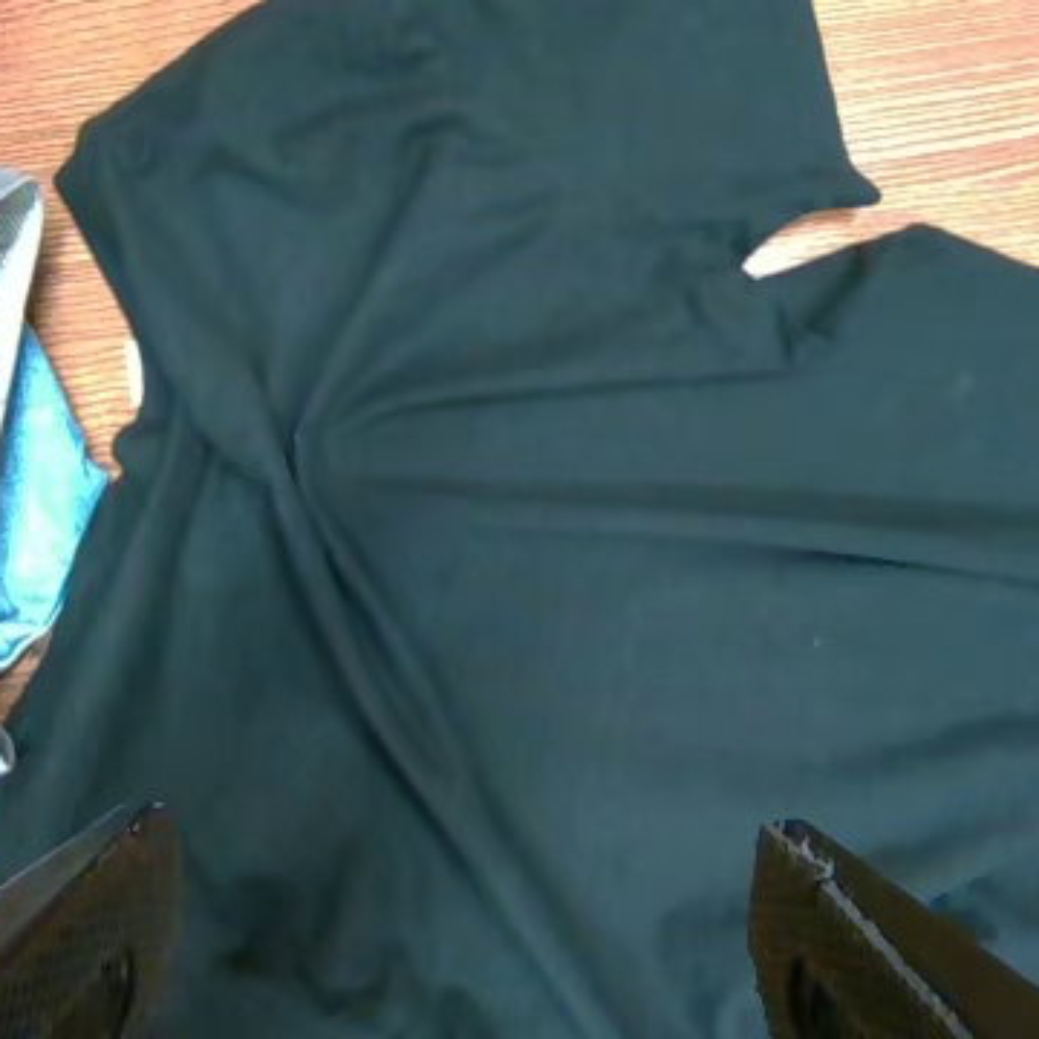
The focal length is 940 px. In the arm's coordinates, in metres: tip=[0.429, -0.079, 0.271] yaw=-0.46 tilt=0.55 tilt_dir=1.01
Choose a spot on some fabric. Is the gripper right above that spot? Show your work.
Fabric: at (47, 477)
Spot straight below the gripper: (424, 673)
Offset right in the image: about -0.143 m
Offset up in the image: about 0.072 m
Image right, in the arm's axes = (cos(yaw), sin(yaw)) = (cos(-0.46), sin(-0.46)) = (0.896, -0.444)
Image up, in the arm's axes = (-sin(yaw), cos(yaw)) = (0.444, 0.896)
Move = offset right * image right + offset up * image up = -0.143 * (0.896, -0.444) + 0.072 * (0.444, 0.896) = (-0.096, 0.128) m
Goal = tip + move = (0.429, -0.079) + (-0.096, 0.128) = (0.333, 0.049) m
Length of the move = sqrt((-0.096)^2 + 0.128^2) = 0.160 m
Lined up (within 0.02 m)? 0.160 >= 0.02, so no
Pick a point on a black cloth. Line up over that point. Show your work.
Black cloth: at (619, 549)
Spot straight below the gripper: (424, 673)
Offset right in the image: about 0.077 m
Offset up in the image: about 0.049 m
Image right, in the arm's axes = (cos(yaw), sin(yaw)) = (cos(-0.46), sin(-0.46)) = (0.896, -0.444)
Image up, in the arm's axes = (-sin(yaw), cos(yaw)) = (0.444, 0.896)
Move = offset right * image right + offset up * image up = 0.077 * (0.896, -0.444) + 0.049 * (0.444, 0.896) = (0.091, 0.010) m
Goal = tip + move = (0.429, -0.079) + (0.091, 0.010) = (0.520, -0.069) m
Length of the move = sqrt(0.091^2 + 0.010^2) = 0.092 m
Lined up already (within 0.02 m)? 0.092 >= 0.02, so no
